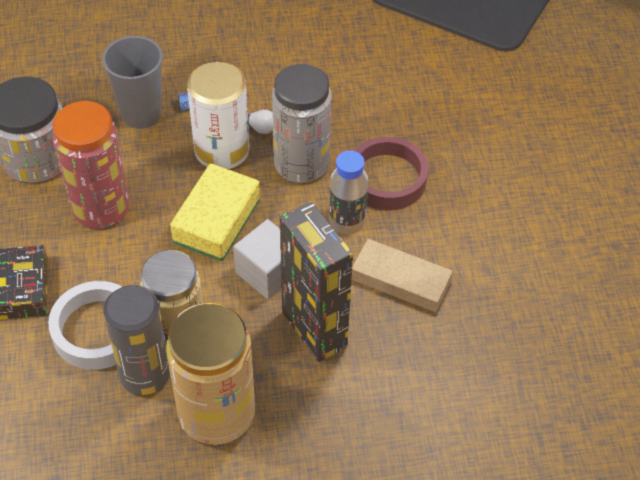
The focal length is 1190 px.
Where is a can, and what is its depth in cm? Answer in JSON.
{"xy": [137, 339], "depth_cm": 115.0}
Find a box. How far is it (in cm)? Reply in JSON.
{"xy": [401, 275], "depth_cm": 131.0}
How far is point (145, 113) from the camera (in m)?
1.436
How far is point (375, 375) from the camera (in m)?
1.260
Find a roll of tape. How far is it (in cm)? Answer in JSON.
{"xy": [64, 312], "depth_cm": 128.5}
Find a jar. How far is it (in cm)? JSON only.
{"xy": [211, 373], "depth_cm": 109.6}
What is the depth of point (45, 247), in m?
1.353
